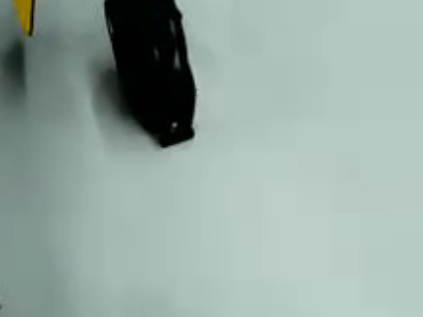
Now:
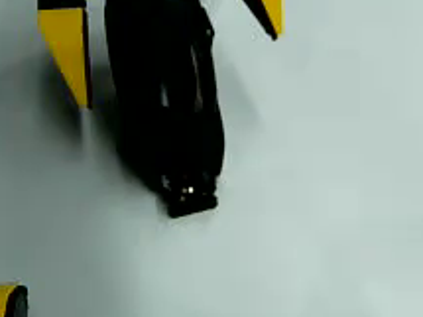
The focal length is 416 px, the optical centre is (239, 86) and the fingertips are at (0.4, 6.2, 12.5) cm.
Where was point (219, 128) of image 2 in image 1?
[191, 83]
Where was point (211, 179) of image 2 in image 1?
[188, 120]
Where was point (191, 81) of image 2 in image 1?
[172, 44]
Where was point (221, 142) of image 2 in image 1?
[193, 94]
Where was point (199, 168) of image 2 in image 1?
[180, 108]
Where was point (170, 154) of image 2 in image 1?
[159, 99]
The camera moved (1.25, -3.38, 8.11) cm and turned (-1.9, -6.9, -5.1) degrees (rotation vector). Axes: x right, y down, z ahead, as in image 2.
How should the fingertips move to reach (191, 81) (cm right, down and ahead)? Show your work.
In image 1: (172, 44)
Lens distortion: small
Without the rotation = (172, 44) rotated by (1.9, 6.9, 5.1) degrees = (227, 27)
Disparity in y = 27 − 81 = -54 px
Pixels from centre = 27 − 86 = -59 px
Depth = (focal length × move down − pixels from centre × move ahead) ÷ disparity = (416 × (-3.38) − (-59) × 8.11) ÷ (-54) = (-1406.08 − (-478.49)) ÷ (-54) = -927.59 ÷ (-54) = 17.2 cm
Right of the camera = (x − centre x) × depth ÷ focal length = (191 − 239) × 17.2 ÷ 416 = -2.0 cm
Down from the camera = (y − centre y) × depth ÷ focal length = (81 − 86) × 17.2 ÷ 416 = -0.2 cm
From the fingertips = (right, down, depth) − fingertips = (-2.0, -0.2, 17.2) − (0.4, 6.2, 12.5) = (-2.4, -6.4, 4.7) cm
Between the fingers? no
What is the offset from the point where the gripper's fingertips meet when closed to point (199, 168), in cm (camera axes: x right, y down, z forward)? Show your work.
In image 1: (180, 108)
Lens distortion: small
Without the rotation = (180, 108) rotated by (1.9, 6.9, 5.1) degrees = (229, 91)
Disparity in y = 91 − 168 = -77 px
Pixels from centre = 91 − 86 = 5 px
Depth = (focal length × move down − pixels from centre × move ahead) ÷ disparity = (416 × (-3.38) − 5 × 8.11) ÷ (-77) = (-1406.08 − 40.55) ÷ (-77) = -1446.63 ÷ (-77) = 18.8 cm
Right of the camera = (x − centre x) × depth ÷ focal length = (199 − 239) × 18.8 ÷ 416 = -1.8 cm
Down from the camera = (y − centre y) × depth ÷ focal length = (168 − 86) × 18.8 ÷ 416 = 3.7 cm
From the fingertips = (right, down, depth) − fingertips = (-1.8, 3.7, 18.8) − (0.4, 6.2, 12.5) = (-2.2, -2.5, 6.3) cm
Between the fingers? no
